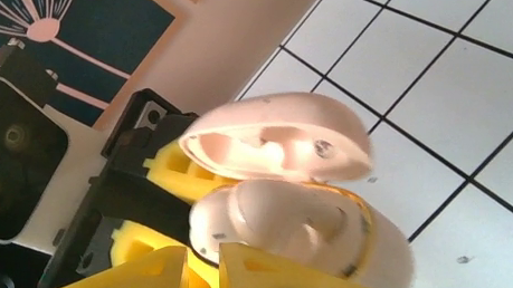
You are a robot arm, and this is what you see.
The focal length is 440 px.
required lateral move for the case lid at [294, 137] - right
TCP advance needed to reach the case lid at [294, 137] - 2 cm
